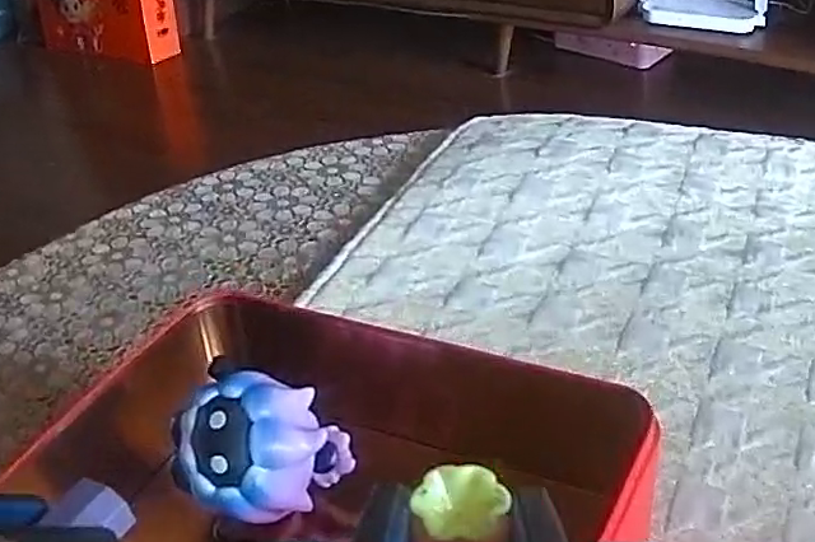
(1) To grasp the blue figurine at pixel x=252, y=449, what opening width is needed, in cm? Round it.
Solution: 5 cm
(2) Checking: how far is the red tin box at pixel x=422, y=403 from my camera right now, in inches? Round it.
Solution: 14 in
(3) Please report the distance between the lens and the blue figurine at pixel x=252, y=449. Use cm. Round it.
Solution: 30 cm
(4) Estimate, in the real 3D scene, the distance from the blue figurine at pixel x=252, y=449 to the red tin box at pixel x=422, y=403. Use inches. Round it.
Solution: 3 in
